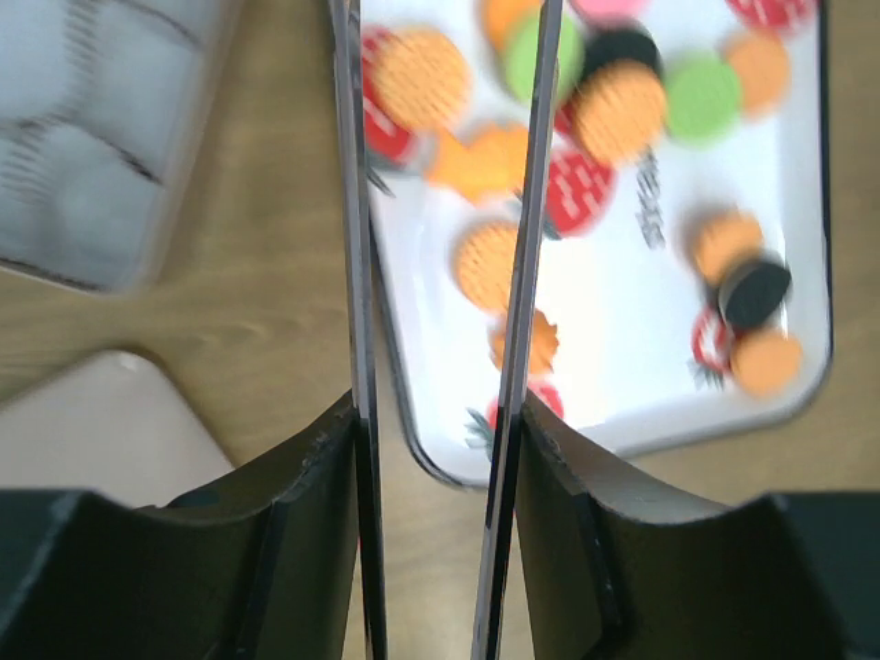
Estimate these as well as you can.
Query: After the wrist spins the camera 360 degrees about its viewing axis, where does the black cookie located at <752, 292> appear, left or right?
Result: Right.
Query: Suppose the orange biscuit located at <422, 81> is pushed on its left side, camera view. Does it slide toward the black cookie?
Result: Yes.
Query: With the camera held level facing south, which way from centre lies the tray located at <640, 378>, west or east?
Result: West.
